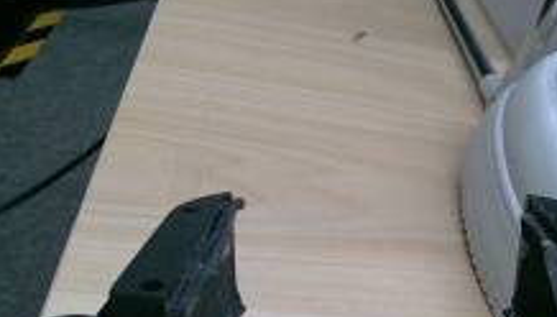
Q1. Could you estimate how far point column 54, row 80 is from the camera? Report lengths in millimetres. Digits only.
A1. 1325

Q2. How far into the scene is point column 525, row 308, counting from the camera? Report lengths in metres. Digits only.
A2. 0.089

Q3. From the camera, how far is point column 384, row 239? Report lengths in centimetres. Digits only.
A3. 19.8

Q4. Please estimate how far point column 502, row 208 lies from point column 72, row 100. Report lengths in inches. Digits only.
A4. 48.0

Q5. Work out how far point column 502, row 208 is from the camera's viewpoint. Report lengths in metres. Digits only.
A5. 0.183

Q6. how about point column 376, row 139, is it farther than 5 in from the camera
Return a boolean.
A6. True

